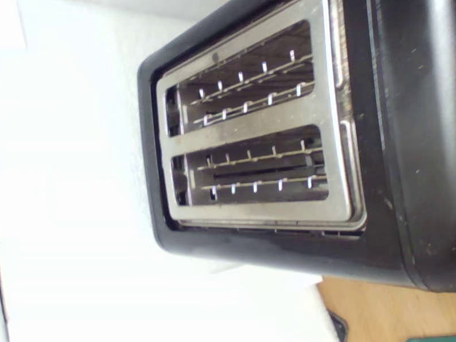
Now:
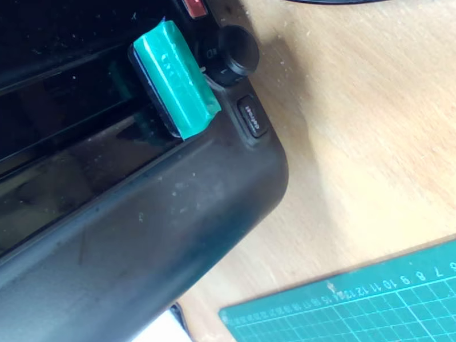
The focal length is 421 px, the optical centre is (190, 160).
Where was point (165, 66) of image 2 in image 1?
out of view
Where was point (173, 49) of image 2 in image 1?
out of view
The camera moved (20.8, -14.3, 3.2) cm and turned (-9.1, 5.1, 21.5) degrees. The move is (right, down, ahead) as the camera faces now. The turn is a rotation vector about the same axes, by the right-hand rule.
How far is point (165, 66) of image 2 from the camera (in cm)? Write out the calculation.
Same point in image 1: out of view, so can't triangulate
Estimated depth ≈ 21.9 cm
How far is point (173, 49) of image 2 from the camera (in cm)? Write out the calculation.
Same point in image 1: out of view, so can't triangulate
Estimated depth ≈ 21.6 cm
